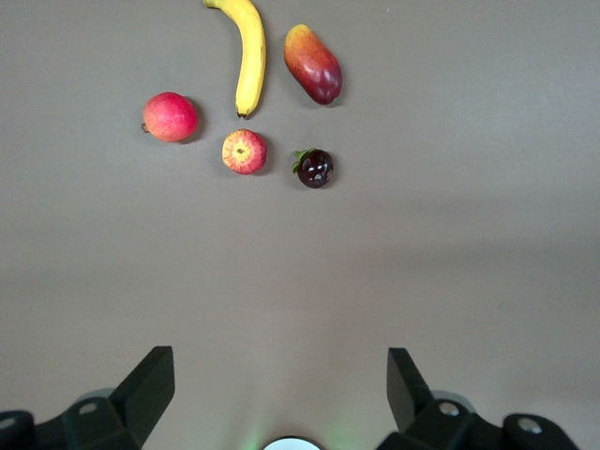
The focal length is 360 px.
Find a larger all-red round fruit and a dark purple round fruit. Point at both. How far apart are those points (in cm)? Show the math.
Larger all-red round fruit: at (170, 114), depth ≈ 54.0 cm
Dark purple round fruit: at (313, 166), depth ≈ 55.8 cm
Gap across the image ≈ 22.7 cm
Depth gap = 55.8 - 54.0 = 1.8 cm
Distance = sqrt(gap across the image^2 + depth gap^2) = sqrt(22.7^2 + 1.8^2) = 22.8 cm
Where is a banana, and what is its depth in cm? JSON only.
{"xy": [236, 14], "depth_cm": 54.1}
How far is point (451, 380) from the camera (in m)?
0.67
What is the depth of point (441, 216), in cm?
61.4
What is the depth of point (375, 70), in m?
0.58
